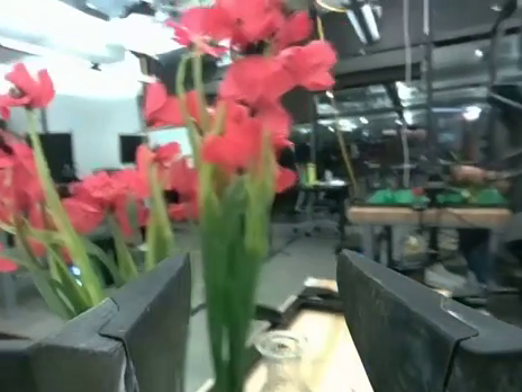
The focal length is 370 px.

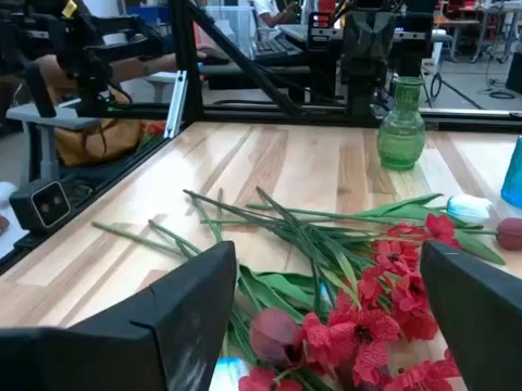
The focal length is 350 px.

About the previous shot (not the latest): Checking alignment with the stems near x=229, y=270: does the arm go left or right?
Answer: left
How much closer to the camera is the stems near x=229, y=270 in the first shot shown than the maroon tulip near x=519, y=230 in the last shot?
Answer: 19.4 cm
